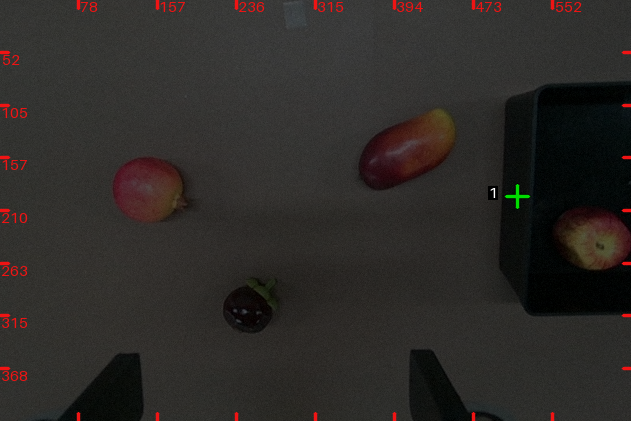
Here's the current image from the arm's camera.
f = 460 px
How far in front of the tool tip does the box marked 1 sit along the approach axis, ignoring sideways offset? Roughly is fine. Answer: 34cm.
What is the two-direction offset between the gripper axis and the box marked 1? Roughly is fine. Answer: Right by 24cm and up by 2cm.
